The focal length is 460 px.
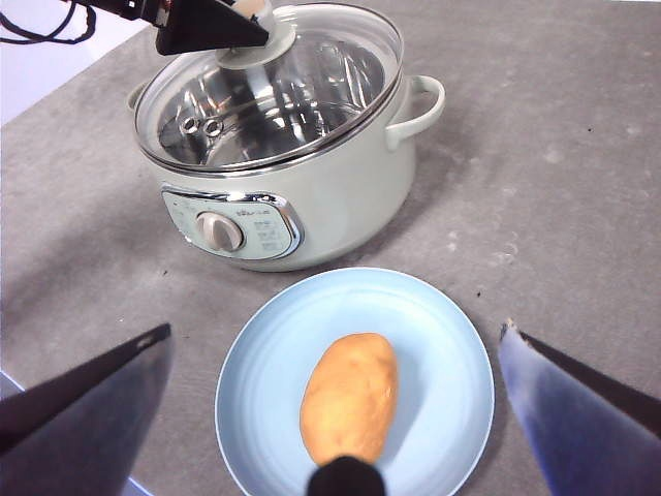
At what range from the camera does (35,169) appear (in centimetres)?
63.1

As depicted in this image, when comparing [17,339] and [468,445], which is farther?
[17,339]

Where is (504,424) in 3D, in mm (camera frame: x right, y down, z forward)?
(114, 123, 324)

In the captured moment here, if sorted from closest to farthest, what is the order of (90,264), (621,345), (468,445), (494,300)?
(468,445) < (621,345) < (494,300) < (90,264)

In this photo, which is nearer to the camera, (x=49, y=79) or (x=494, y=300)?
(x=494, y=300)

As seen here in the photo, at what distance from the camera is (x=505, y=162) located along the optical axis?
1.590ft

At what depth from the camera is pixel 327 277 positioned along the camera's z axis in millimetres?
403

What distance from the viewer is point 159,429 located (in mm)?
364

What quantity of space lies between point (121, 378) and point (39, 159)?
67.8cm

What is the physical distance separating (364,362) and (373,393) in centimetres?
2.1

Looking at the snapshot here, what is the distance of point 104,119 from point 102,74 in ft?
0.48

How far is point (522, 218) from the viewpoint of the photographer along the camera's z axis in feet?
1.43

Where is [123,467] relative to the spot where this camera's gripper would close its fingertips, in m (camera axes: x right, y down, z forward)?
(-0.045, 0.020, -0.036)

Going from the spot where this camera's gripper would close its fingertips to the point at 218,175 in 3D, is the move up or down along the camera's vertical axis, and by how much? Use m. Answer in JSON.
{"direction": "up", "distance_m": 0.078}

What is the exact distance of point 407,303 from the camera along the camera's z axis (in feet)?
1.26

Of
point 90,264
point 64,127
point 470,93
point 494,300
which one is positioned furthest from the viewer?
point 64,127

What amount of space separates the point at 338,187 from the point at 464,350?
15.7 centimetres

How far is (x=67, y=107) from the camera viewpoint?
730 millimetres

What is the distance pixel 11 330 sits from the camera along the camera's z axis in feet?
1.49

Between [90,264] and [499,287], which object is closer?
[499,287]

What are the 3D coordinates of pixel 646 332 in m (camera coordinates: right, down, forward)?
(0.227, 0.063, 0.346)

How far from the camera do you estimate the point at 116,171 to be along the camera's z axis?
59.7 cm

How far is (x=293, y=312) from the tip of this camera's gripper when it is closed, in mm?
266

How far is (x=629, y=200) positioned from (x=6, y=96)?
2.820 feet

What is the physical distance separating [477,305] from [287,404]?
172 millimetres

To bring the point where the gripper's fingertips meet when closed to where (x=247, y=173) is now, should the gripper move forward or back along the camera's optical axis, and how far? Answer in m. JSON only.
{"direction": "forward", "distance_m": 0.203}

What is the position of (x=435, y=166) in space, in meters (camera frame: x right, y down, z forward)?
(0.104, -0.086, 0.500)
